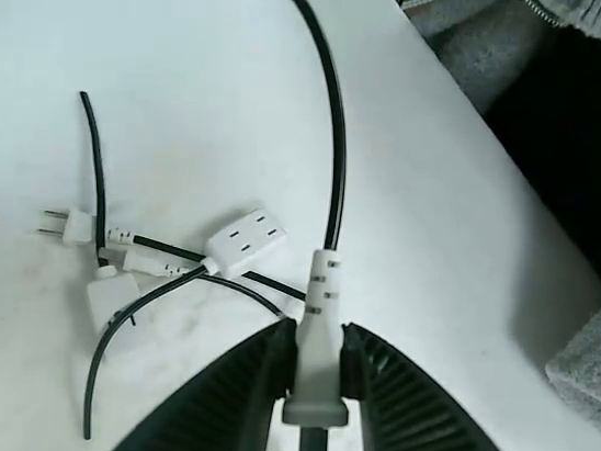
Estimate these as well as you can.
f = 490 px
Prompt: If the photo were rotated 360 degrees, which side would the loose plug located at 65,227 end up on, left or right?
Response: Left

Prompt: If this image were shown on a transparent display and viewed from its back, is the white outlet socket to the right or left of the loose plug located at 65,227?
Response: Left

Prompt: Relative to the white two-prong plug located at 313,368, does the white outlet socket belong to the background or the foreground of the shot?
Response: The background

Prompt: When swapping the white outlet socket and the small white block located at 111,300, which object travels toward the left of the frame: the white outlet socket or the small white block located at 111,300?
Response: The white outlet socket

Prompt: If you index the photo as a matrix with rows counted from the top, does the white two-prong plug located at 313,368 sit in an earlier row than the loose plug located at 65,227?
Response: No

